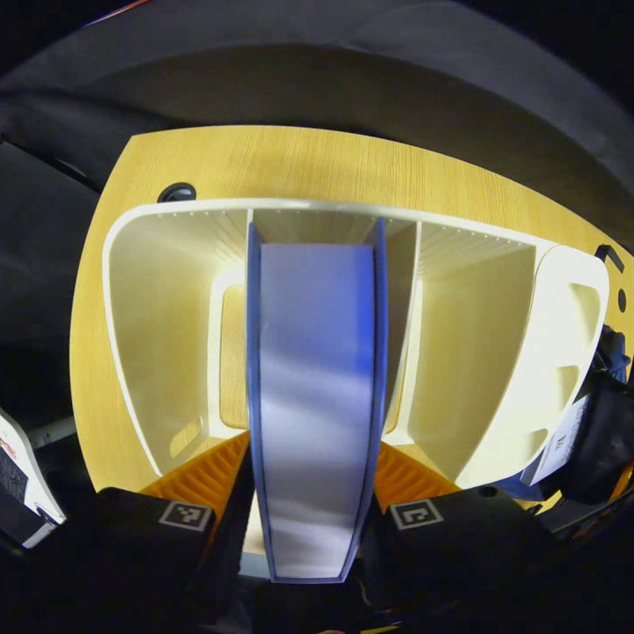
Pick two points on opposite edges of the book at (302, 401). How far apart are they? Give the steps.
Physical size ≈ 4.6 cm
Edges: (247, 401), (385, 401)
Size in the image = 385 - 247 = 138 px
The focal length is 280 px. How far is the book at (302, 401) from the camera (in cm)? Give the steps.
Depth = focal length * physical size / size in the image = 280 * 4.6 / 138 = 9.3 cm
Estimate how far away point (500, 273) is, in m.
0.15
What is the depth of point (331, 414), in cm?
8.9
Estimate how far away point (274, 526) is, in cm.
8.8
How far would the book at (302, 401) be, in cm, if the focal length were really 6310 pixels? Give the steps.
Depth = focal length * physical size / size in the image = 6310 * 4.6 / 138 = 210.3 cm
